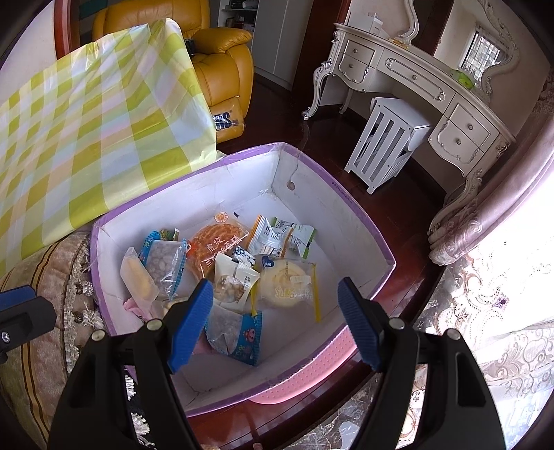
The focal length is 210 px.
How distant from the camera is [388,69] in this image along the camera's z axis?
779 millimetres

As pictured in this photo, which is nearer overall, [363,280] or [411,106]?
[363,280]

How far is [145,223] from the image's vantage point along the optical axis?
0.262 metres

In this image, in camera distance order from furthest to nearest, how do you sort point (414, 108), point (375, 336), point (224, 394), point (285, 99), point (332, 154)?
1. point (285, 99)
2. point (332, 154)
3. point (414, 108)
4. point (224, 394)
5. point (375, 336)

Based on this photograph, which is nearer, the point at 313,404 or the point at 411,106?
the point at 313,404

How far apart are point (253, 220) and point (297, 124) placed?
4.156 ft

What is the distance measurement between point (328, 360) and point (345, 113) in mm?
1838

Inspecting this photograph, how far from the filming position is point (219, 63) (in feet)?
2.595

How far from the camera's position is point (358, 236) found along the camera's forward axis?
0.897 feet

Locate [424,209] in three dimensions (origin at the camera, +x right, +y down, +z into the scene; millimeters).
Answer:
(981, -122, 1162)

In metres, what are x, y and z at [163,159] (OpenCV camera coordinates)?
(-0.138, -0.083, 0.225)

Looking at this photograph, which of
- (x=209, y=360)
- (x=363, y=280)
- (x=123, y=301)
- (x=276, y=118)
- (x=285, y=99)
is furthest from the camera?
(x=285, y=99)

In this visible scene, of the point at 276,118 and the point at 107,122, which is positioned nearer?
the point at 107,122

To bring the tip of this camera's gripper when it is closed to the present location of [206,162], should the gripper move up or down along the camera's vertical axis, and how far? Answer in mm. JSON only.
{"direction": "up", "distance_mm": 117}

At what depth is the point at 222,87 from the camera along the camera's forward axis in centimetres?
84.8

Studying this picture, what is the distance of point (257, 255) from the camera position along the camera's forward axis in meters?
0.298

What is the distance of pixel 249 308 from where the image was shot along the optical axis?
0.878 feet

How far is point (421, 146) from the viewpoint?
1.216 m

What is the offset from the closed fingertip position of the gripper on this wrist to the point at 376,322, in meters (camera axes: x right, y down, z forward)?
(0.038, 0.000, -0.058)

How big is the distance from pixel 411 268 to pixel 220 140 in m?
1.191

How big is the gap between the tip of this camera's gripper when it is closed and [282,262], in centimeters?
15.8

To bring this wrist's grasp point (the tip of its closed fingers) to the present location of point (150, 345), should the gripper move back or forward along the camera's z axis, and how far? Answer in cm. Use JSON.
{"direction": "back", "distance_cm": 7.2}

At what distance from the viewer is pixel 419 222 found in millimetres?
1090

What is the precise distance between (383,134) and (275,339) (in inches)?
39.38

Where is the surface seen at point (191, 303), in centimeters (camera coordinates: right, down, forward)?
(-3.9, 3.4, 8.7)

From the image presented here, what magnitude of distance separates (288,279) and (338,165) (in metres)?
1.094

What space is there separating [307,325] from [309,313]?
0.018 metres
